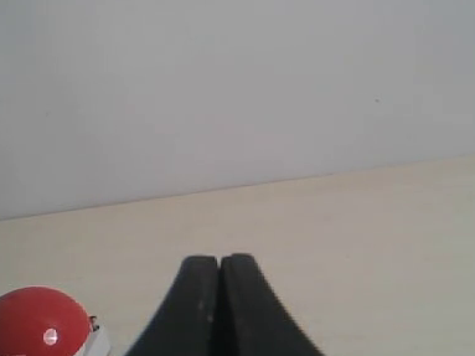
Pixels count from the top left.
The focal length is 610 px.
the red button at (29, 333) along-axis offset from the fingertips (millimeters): 238
